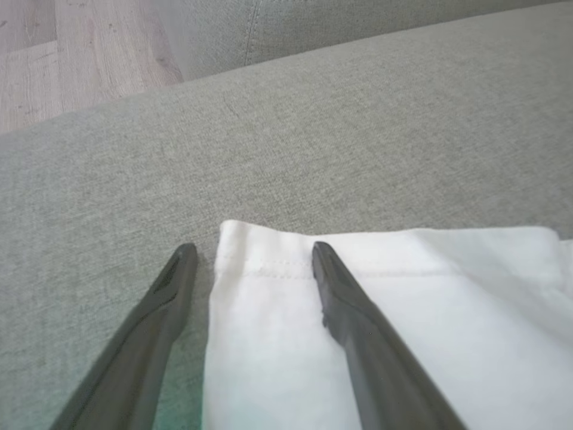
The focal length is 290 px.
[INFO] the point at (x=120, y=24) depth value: 74.8 cm.
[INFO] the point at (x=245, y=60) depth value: 30.5 cm.
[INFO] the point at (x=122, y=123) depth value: 15.0 cm.
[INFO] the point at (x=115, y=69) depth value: 67.4 cm.
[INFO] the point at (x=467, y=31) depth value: 19.4 cm.
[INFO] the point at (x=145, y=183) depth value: 12.7 cm.
